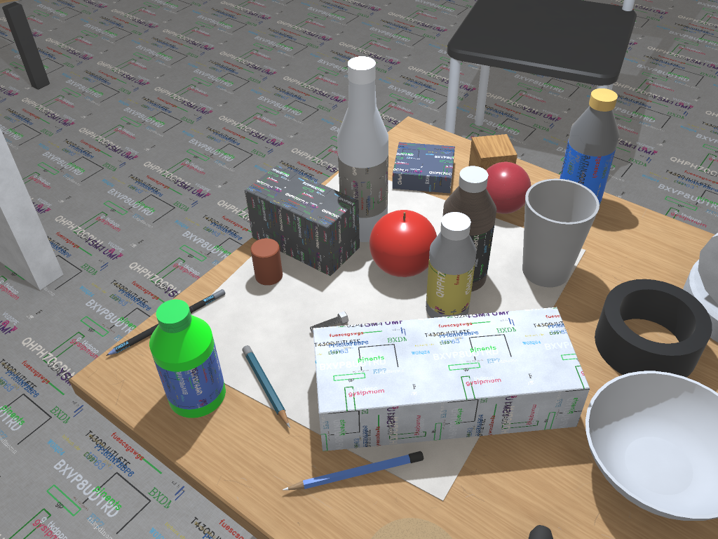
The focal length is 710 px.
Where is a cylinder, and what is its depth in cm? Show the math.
Pixel: (266, 261)
Edge pixels: (263, 238), (270, 284)
Apparent span = sqrt((270 - 263)^2 + (284 - 238)^2) = 47 px
Actual span: about 5.5 cm
Depth = focal length * actual span / apparent span = 710 * 5.5 / 47 = 83.1 cm
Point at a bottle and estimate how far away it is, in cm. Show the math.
Pixel: (186, 361)
Edge pixels: (156, 368), (215, 348)
Apparent span = sqrt((215 - 156)^2 + (368 - 348)^2) = 62 px
Actual span: about 5.7 cm
Depth = focal length * actual span / apparent span = 710 * 5.7 / 62 = 65.3 cm
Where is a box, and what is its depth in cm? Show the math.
Pixel: (304, 219)
Edge pixels: (245, 190), (359, 245)
Apparent span = sqrt((359 - 245)^2 + (245 - 190)^2) = 127 px
Actual span: about 15.4 cm
Depth = focal length * actual span / apparent span = 710 * 15.4 / 127 = 86.1 cm
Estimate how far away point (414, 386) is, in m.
0.661
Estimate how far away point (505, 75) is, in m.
2.647
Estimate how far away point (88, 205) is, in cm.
213.6
